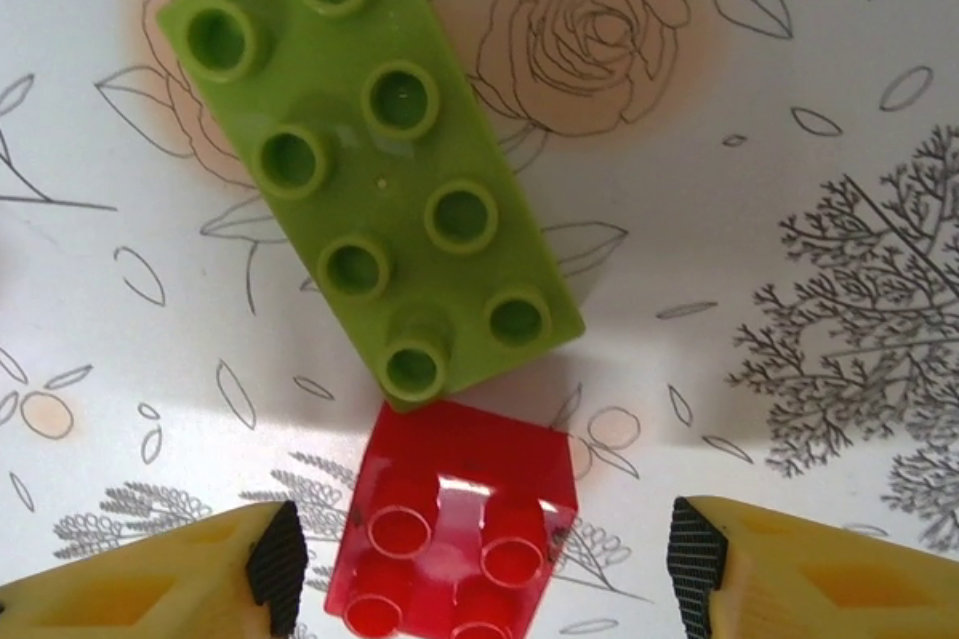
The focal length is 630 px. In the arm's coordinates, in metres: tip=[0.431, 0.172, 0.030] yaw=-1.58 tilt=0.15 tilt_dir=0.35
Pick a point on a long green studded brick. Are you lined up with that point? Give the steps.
Long green studded brick: pixel (372, 172)
Spot straight below the gripper: (488, 529)
Offset right in the picture: about -0.014 m
Offset up in the picture: about 0.053 m
Picture right, in the arm's axes = (cos(yaw), sin(yaw)) = (cos(-1.58), sin(-1.58)) = (-0.009, -1.000)
Picture up, in the arm's axes = (-sin(yaw), cos(yaw)) = (1.000, -0.009)
Move = offset right * picture right + offset up * picture up = -0.014 * (-0.009, -1.000) + 0.053 * (1.000, -0.009) = (0.053, 0.014) m
Goal = tip + move = (0.431, 0.172) + (0.053, 0.014) = (0.484, 0.186) m
Distance to move = sqrt(0.053^2 + 0.014^2) = 0.055 m
Lined up (within 0.02 m)? 0.055 >= 0.02, so no
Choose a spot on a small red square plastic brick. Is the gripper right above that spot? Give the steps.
Small red square plastic brick: pixel (452, 548)
Spot straight below the gripper: (488, 529)
Offset right in the picture: about -0.005 m
Offset up in the picture: about -0.002 m
Picture right, in the arm's axes = (cos(yaw), sin(yaw)) = (cos(-1.58), sin(-1.58)) = (-0.009, -1.000)
Picture up, in the arm's axes = (-sin(yaw), cos(yaw)) = (1.000, -0.009)
Move = offset right * picture right + offset up * picture up = -0.005 * (-0.009, -1.000) + (-0.002) * (1.000, -0.009) = (-0.002, 0.005) m
Goal = tip + move = (0.431, 0.172) + (-0.002, 0.005) = (0.429, 0.177) m
Distance to move = sqrt((-0.002)^2 + 0.005^2) = 0.005 m
Lined up (within 0.02 m)? 0.005 < 0.02, so yes
